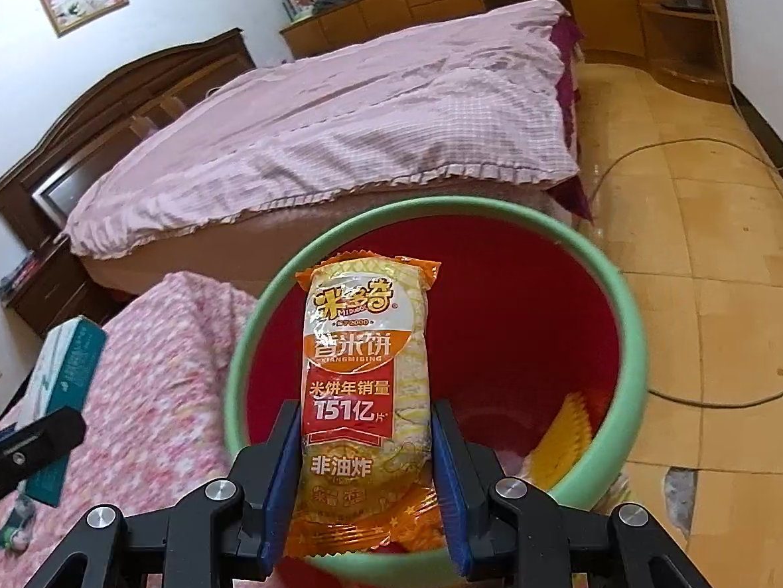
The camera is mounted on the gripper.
**Question:** What's the distance from my viewpoint to the yellow-and-orange snack packet at pixel x=366, y=383?
A: 52 millimeters
B: 25 millimeters
C: 110 millimeters
D: 12 millimeters
**Answer:** C

**Question:** distance the yellow-and-orange snack packet at pixel x=366, y=383 and the yellow ridged wrapper at pixel x=569, y=436
A: 233 millimeters
B: 24 millimeters
C: 51 millimeters
D: 109 millimeters
**Answer:** A

**Question:** The yellow-and-orange snack packet at pixel x=366, y=383: how wide?
A: 36 millimeters
B: 18 millimeters
**Answer:** A

**Question:** So how far away from us is the yellow ridged wrapper at pixel x=569, y=436 in this picture?
A: 271 millimeters
B: 585 millimeters
C: 398 millimeters
D: 185 millimeters
**Answer:** A

